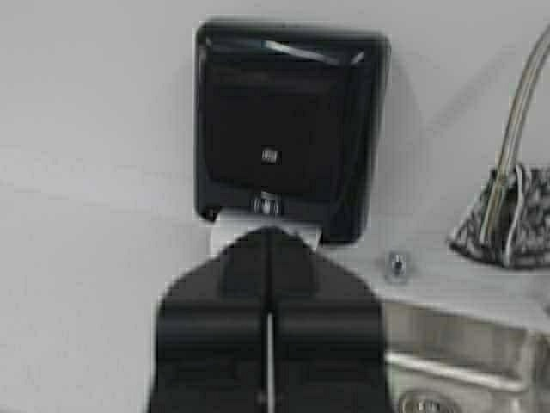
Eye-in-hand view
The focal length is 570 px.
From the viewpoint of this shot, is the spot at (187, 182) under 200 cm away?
yes
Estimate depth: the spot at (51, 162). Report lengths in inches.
48.6
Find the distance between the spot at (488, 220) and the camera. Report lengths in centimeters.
80.6
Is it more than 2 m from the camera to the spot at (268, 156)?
no
